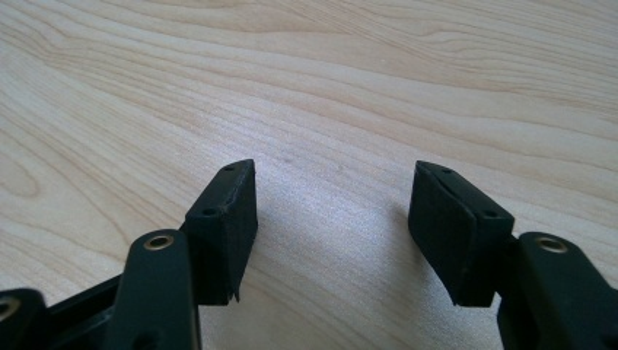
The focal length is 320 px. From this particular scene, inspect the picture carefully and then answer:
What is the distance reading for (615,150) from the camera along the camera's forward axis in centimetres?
12.3

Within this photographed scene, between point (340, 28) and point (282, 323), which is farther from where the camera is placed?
point (340, 28)

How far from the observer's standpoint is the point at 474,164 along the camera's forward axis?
0.120 m

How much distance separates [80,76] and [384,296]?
15.6 centimetres

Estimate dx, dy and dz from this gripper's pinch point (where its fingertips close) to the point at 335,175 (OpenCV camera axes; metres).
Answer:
(0.001, -0.006, 0.005)

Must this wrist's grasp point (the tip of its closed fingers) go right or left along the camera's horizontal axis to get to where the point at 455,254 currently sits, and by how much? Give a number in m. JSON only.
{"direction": "right", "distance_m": 0.024}

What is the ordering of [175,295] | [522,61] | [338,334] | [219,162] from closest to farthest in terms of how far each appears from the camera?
[175,295], [338,334], [219,162], [522,61]

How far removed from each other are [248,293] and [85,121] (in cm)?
9.9

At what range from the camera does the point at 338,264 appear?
0.101 meters

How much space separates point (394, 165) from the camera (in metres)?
0.119

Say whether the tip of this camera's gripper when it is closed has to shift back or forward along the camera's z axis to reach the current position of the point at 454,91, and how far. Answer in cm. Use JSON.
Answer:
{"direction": "forward", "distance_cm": 2.6}

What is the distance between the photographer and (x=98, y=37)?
0.154 meters

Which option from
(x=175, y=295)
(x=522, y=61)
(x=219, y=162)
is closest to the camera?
(x=175, y=295)

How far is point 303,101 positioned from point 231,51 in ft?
0.153

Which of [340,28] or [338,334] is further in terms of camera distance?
[340,28]

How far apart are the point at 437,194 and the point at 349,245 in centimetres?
3.7

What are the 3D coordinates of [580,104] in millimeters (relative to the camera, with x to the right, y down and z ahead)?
(117, -30, 135)

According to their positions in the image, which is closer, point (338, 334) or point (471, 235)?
point (471, 235)

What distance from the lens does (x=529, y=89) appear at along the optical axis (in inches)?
5.47

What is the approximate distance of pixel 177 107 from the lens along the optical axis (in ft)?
0.436

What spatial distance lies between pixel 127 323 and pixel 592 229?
0.452 ft

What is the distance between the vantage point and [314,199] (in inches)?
4.42

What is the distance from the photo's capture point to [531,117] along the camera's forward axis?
0.131m

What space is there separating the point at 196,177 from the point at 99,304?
2.33 inches

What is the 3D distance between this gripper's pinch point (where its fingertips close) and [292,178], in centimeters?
1.6

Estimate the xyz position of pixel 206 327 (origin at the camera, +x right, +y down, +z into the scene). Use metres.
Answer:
(-0.030, 0.044, 0.092)

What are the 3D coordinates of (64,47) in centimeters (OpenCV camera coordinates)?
(-11.6, -6.1, 15.0)
